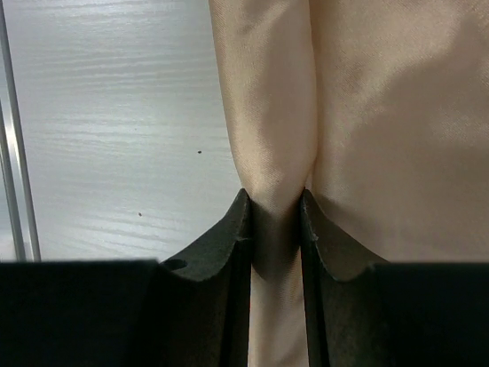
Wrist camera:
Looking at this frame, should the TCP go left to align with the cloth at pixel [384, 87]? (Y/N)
N

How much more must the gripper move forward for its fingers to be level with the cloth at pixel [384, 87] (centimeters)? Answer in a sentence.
For the fingertips to be even with the cloth at pixel [384, 87], the arm must advance 2.3 cm.

